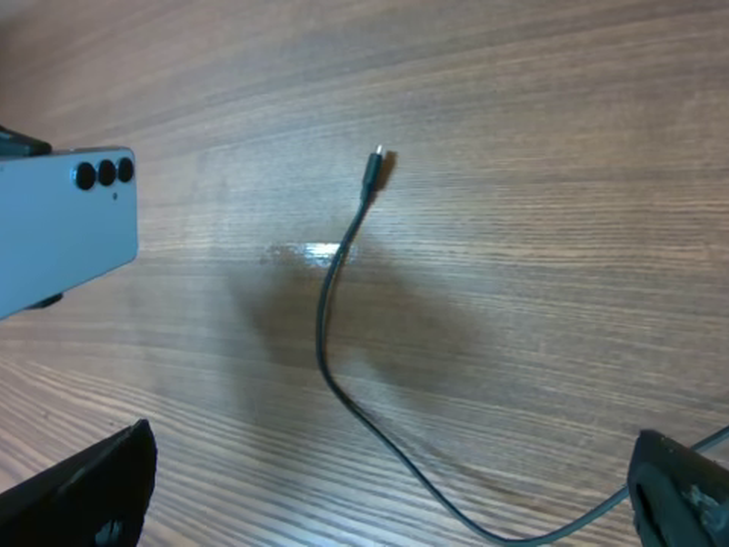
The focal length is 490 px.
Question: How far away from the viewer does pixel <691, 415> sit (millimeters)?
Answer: 228 millimeters.

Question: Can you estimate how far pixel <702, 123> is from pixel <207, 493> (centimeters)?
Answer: 40.4 centimeters.

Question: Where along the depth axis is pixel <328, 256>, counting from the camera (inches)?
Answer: 14.3 inches.

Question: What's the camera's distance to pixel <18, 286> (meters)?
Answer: 0.231 meters.

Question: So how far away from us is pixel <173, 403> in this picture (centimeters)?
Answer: 41.4 centimeters.

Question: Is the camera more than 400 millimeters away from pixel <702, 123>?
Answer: No.

